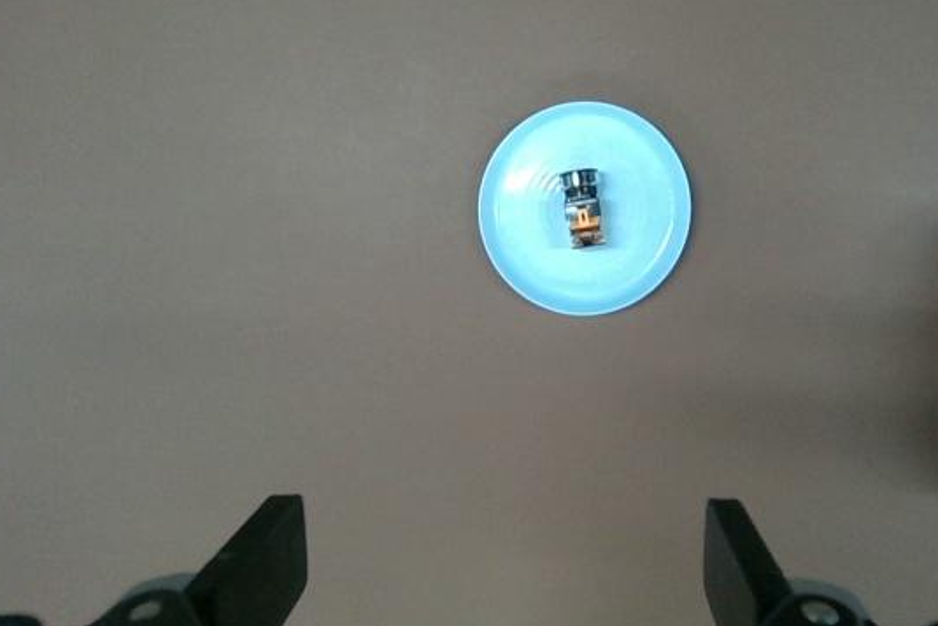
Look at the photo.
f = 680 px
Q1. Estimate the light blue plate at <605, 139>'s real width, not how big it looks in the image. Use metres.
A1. Just about 0.185 m.

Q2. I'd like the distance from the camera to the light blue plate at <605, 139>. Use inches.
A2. Approximately 23.4 in.

